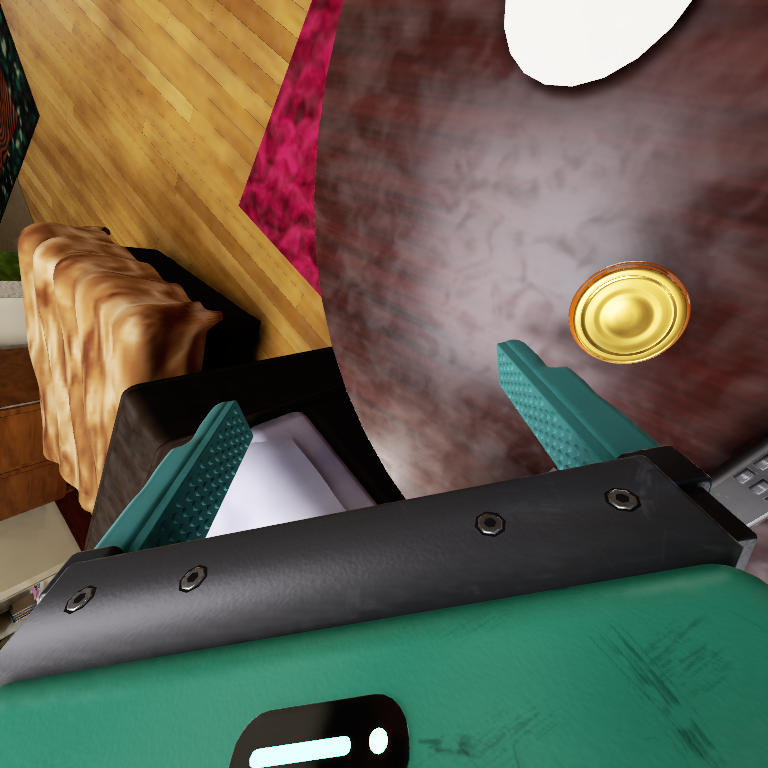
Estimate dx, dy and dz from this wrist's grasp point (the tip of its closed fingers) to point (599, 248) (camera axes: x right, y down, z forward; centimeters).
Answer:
(19.5, -12.2, 15.8)

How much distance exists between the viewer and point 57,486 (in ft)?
8.433

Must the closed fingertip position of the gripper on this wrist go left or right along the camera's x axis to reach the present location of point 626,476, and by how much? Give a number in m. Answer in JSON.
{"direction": "right", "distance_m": 0.047}

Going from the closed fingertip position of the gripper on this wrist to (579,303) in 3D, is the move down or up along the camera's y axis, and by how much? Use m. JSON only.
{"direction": "up", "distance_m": 0.057}

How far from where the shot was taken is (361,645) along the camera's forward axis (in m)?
0.045

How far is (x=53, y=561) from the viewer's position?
251.1 cm

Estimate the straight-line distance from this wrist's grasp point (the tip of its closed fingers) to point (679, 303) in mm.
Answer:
195

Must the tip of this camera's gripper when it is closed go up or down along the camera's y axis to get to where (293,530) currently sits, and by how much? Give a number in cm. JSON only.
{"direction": "down", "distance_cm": 2.3}

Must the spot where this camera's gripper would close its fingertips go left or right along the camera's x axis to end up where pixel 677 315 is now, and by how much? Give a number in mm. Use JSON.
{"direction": "right", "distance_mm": 180}

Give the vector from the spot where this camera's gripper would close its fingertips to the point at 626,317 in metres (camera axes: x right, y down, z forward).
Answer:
(0.160, -0.045, 0.071)

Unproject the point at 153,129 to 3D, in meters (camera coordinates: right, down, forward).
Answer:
(-0.874, -0.965, 1.344)

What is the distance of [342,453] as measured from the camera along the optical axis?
0.760m

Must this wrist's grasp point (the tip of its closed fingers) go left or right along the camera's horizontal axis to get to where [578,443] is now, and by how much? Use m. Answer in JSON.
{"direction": "right", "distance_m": 0.055}

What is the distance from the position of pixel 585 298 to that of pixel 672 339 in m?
0.054

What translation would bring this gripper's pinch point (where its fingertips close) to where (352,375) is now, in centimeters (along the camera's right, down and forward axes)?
(-3.7, -1.5, 33.6)

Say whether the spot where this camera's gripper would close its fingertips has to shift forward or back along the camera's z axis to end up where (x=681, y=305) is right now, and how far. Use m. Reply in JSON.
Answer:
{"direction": "forward", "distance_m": 0.055}

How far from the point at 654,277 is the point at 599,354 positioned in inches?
2.10

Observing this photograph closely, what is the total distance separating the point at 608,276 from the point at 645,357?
56 mm

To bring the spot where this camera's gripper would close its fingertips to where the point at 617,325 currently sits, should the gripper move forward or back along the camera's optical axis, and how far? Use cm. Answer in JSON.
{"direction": "forward", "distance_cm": 7.5}

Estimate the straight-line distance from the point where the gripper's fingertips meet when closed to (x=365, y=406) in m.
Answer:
0.337
